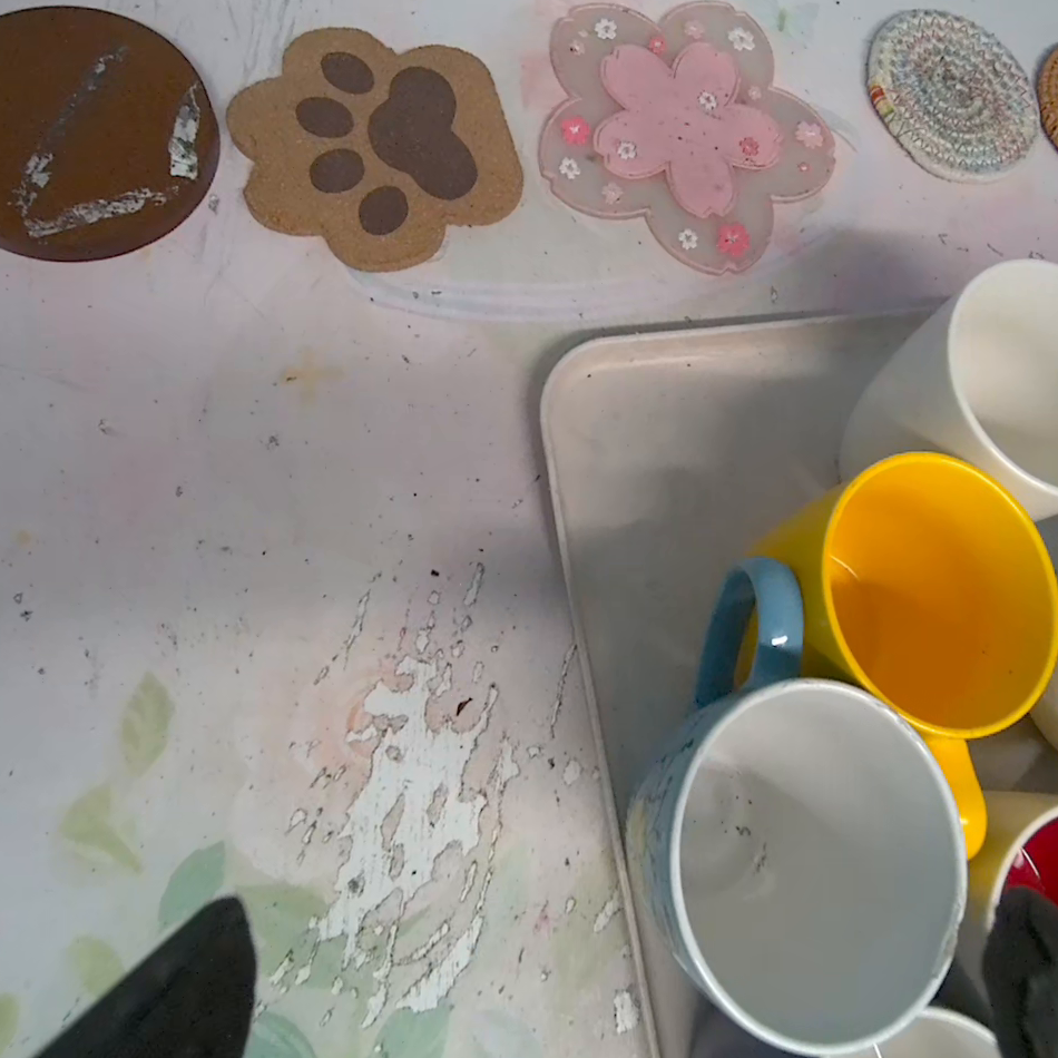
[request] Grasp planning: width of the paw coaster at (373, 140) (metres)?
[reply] 0.119 metres
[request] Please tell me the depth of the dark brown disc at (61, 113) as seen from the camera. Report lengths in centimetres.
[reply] 30.6 centimetres
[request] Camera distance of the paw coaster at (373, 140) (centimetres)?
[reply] 33.6 centimetres
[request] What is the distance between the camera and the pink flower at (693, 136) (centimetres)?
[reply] 37.9 centimetres
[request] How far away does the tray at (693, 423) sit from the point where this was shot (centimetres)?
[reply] 33.4 centimetres
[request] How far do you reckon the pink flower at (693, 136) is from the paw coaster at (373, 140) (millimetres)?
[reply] 155 millimetres
